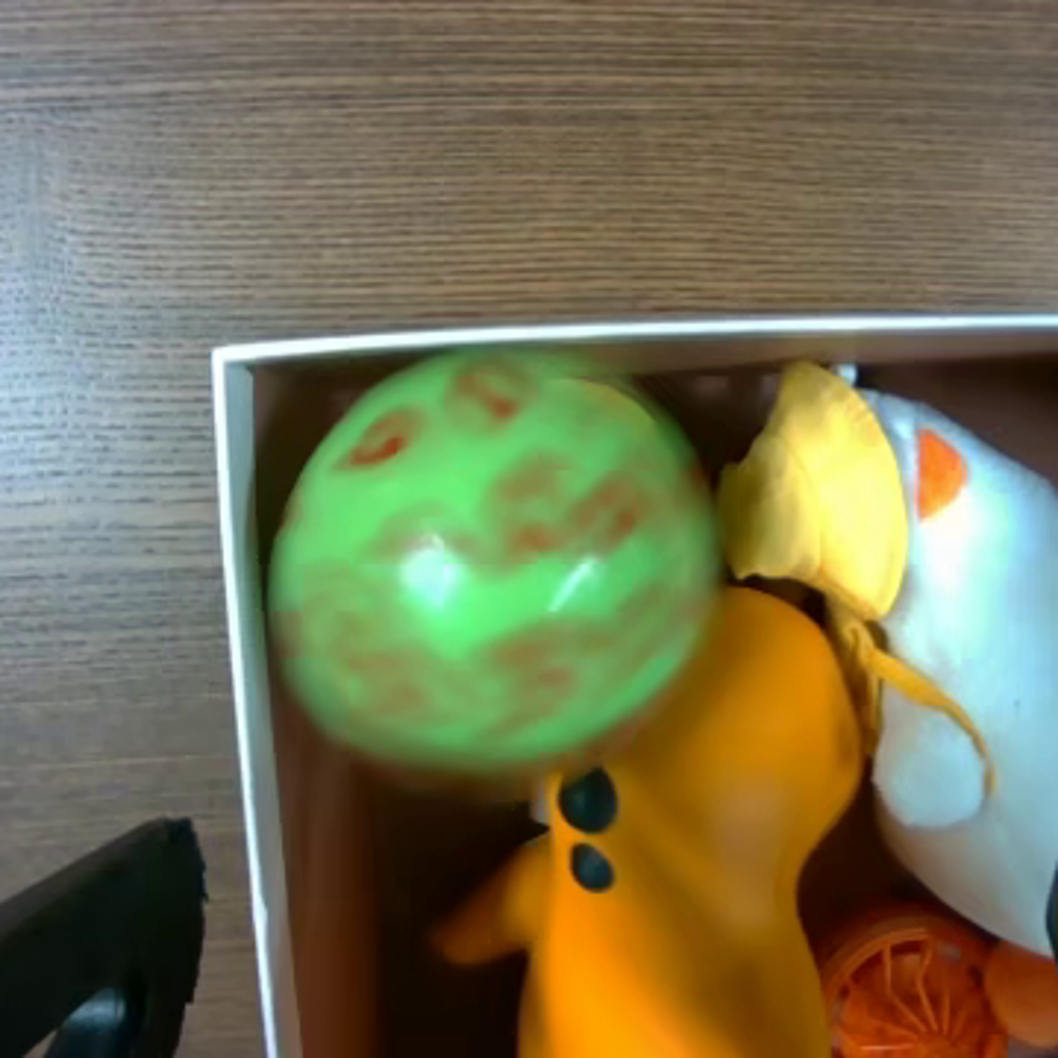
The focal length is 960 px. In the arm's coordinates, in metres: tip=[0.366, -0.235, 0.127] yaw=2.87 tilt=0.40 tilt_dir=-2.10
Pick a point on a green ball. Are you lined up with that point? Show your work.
Green ball: pixel (492, 583)
Going straight down, the gripper lands at: (592, 724)
Offset right in the image ≈ -0.015 m
Offset up in the image ≈ 0.024 m
Image right, in the arm's axes = (cos(yaw), sin(yaw)) = (cos(2.87), sin(2.87)) = (-0.963, 0.268)
Image up, in the arm's axes = (-sin(yaw), cos(yaw)) = (-0.268, -0.963)
Move = offset right × image right + offset up × image up = -0.015 × (-0.963, 0.268) + 0.024 × (-0.268, -0.963) = (0.008, -0.027) m
Target = tip + move = (0.366, -0.235) + (0.008, -0.027) = (0.374, -0.262) m
Length of the move = √(0.008² + (-0.027)²) = 0.028 m
Lined up (within 0.02 m)? 0.028 ≥ 0.02, so no
